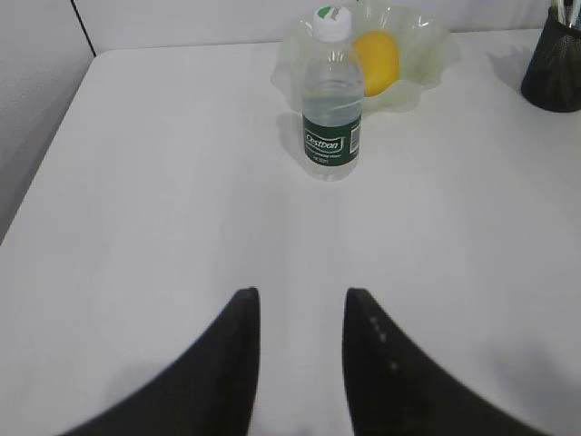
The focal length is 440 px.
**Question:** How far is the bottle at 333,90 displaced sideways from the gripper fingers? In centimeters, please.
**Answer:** right 3.4 cm

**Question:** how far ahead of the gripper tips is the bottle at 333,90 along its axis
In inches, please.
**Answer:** approximately 12.1 in

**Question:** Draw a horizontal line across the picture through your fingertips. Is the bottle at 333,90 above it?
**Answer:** yes

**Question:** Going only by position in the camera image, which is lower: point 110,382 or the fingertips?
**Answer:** point 110,382

